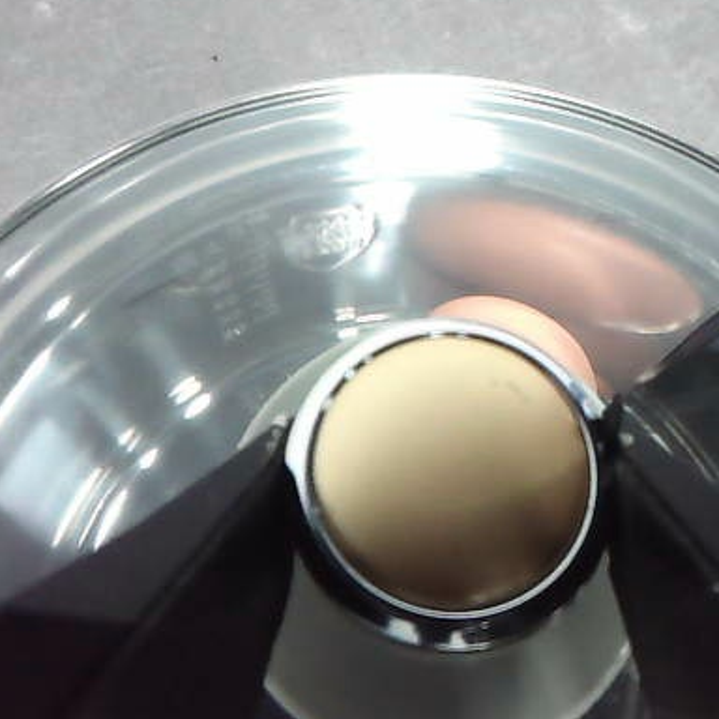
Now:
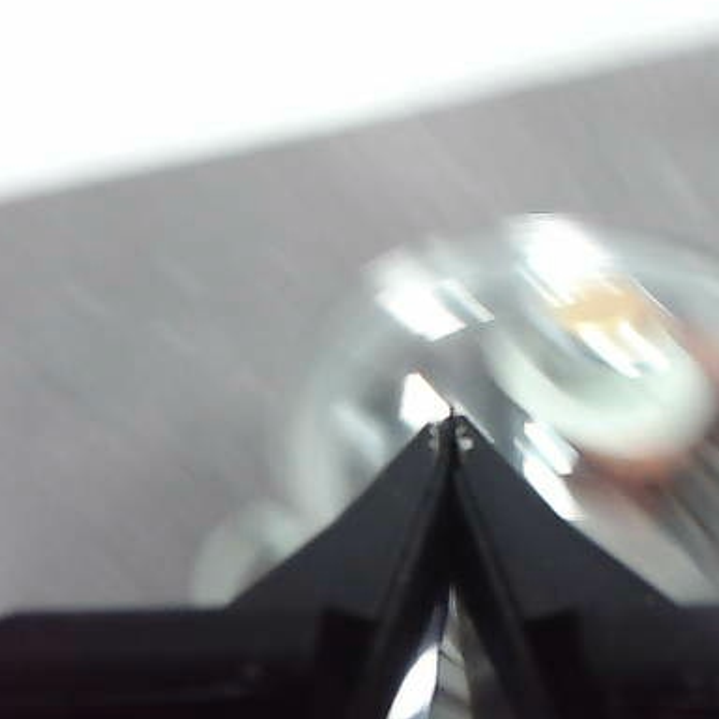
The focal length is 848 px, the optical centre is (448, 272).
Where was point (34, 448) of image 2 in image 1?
out of view
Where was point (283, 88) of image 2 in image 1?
out of view
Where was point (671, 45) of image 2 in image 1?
out of view
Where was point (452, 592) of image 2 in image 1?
on the gripper
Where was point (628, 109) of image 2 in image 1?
out of view
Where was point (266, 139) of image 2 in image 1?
out of view
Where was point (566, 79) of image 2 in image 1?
out of view
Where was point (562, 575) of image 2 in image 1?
on the gripper
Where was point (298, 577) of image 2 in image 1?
on the gripper
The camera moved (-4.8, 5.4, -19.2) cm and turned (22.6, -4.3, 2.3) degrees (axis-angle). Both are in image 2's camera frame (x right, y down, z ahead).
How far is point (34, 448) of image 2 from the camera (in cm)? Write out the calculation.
Same point in image 1: out of view, so can't triangulate
Depth ≈ 50.4 cm
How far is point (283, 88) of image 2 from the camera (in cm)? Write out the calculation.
Same point in image 1: out of view, so can't triangulate
Depth ≈ 80.2 cm
